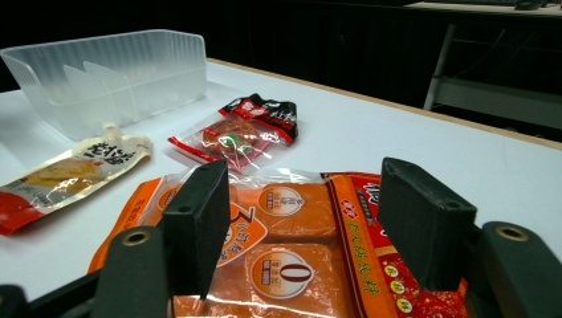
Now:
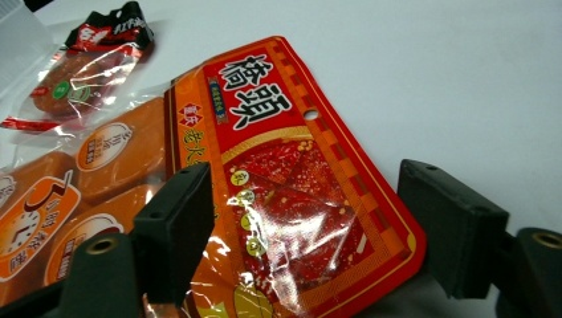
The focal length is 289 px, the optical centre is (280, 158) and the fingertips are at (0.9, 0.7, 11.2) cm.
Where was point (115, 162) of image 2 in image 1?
[293, 217]
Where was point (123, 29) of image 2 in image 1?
[279, 117]
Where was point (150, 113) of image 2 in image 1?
[317, 193]
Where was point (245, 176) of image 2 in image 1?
[395, 272]
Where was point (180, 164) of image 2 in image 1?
[348, 243]
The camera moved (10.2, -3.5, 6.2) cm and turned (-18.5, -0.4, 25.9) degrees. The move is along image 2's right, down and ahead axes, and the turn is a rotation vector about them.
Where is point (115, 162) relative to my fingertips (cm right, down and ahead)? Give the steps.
Match in image 1: (293, 217)
Lens distortion: small
With the camera's turn undone = (293, 217) rotated by (18.5, 0.4, -25.9) degrees = (298, 114)
Disparity in x = 298 - 115 = 183 px
Pixels from centre = 298 - 280 = 18 px
Depth = (focal length × move right - pixels from centre × move ahead) / disparity = (289 × 10.2 - 18 × 6.2) / 183 = (2947.8 - 111.6) / 183 = 2836.2 / 183 = 15.5 cm
Right of the camera = (x - centre x) × depth / focal length = (115 - 280) × 15.5 / 289 = -8.8 cm
Down from the camera = (y - centre y) × depth / focal length = (162 - 158) × 15.5 / 289 = 0.2 cm
Offset = (right, down, depth) - fingertips = (-8.8, 0.2, 15.5) - (0.9, 0.7, 11.2) = (-9.7, -0.5, 4.3) cm
Would closing now pinch that exact spot? no
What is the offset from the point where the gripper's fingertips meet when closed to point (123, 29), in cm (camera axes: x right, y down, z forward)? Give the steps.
Match in image 1: (279, 117)
Lens distortion: small
With the camera's turn undone = (279, 117) rotated by (18.5, 0.4, -25.9) degrees = (239, 22)
Disparity in x = 239 - 123 = 116 px
Pixels from centre = 239 - 280 = -41 px
Depth = (focal length × move right - pixels from centre × move ahead) / disparity = (289 × 10.2 - (-41) × 6.2) / 116 = (2947.8 - (-254.2)) / 116 = 3202 / 116 = 27.6 cm
Right of the camera ≈ -15.1 cm
Down from the camera ≈ -12.5 cm
Offset = (right, down, depth) - fingertips = (-15.1, -12.5, 27.6) - (0.9, 0.7, 11.2) = (-16.0, -13.2, 16.4) cm
Would closing now pinch that exact spot? no
